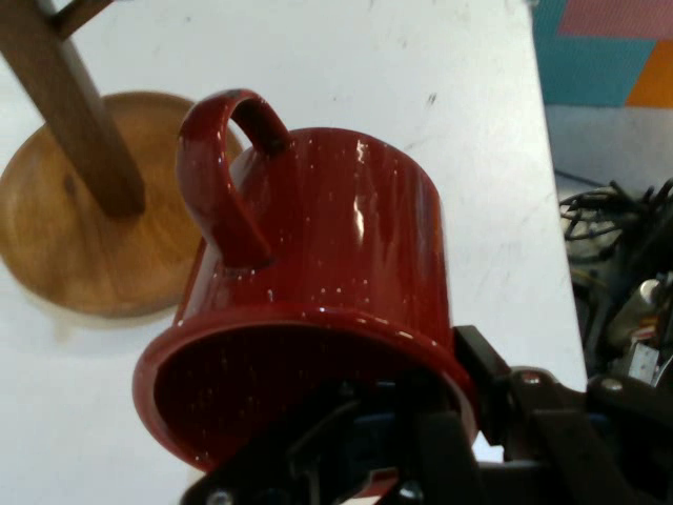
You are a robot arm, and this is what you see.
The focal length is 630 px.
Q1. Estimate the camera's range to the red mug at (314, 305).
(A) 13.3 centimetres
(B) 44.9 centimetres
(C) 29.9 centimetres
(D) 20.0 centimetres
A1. (A) 13.3 centimetres

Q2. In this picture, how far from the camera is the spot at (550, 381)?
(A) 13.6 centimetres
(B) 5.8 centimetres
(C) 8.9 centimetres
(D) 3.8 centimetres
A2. (A) 13.6 centimetres

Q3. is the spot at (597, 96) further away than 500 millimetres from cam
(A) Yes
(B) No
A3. (A) Yes

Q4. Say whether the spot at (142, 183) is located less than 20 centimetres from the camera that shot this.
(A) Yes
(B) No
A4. (B) No

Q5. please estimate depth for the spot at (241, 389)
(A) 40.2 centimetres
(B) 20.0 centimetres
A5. (B) 20.0 centimetres

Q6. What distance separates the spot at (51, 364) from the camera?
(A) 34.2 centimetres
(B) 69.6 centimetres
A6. (A) 34.2 centimetres

